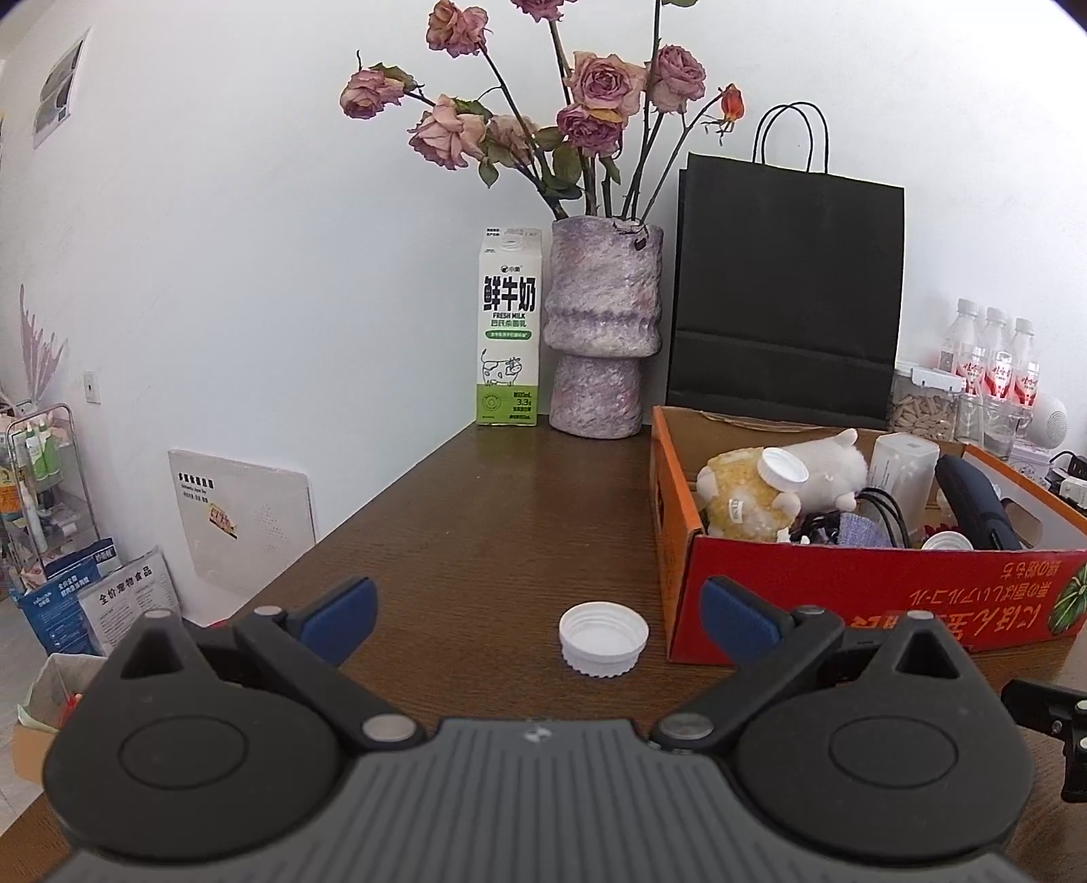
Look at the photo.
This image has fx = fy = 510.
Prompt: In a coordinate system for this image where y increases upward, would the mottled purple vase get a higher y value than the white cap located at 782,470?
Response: yes

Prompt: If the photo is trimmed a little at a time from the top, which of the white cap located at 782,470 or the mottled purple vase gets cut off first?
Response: the mottled purple vase

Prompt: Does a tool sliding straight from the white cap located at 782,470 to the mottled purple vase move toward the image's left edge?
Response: yes

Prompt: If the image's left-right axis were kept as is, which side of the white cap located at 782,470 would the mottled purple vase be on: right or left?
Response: left

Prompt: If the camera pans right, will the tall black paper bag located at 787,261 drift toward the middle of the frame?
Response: yes

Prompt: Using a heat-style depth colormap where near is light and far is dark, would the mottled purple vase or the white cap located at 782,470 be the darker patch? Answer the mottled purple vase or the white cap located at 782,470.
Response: the mottled purple vase

